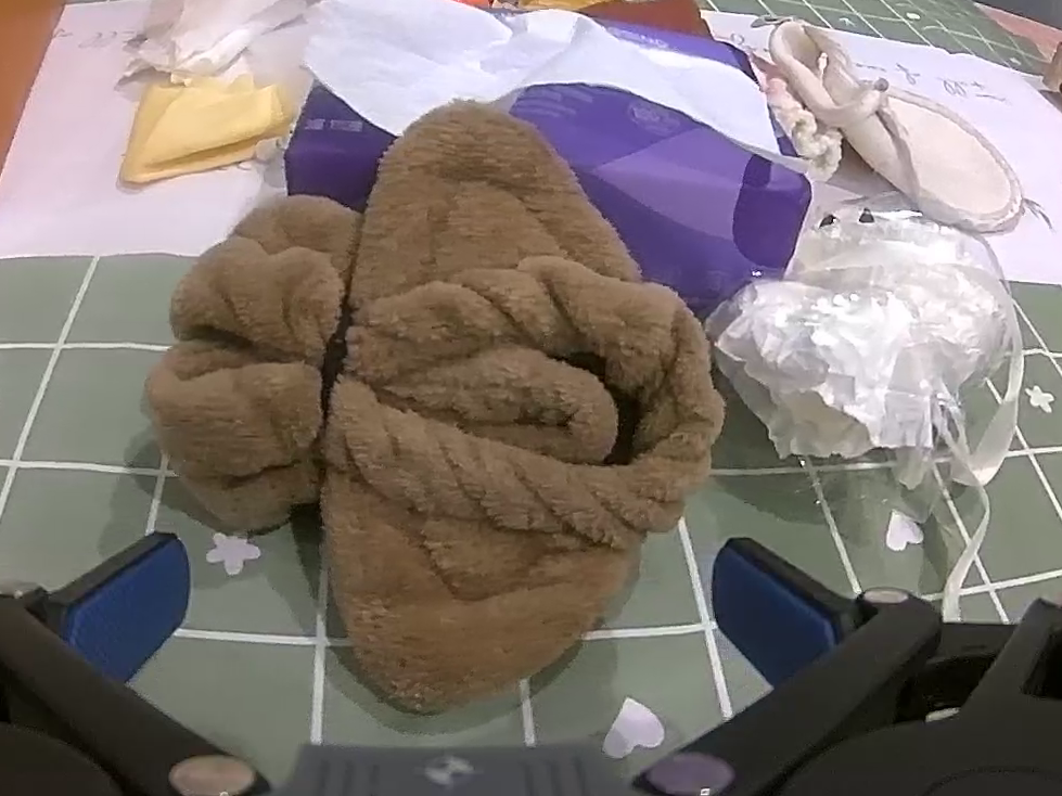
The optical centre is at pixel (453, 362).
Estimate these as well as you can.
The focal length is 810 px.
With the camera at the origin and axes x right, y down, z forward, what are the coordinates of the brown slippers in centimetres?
(0.1, 0.3, 18.4)
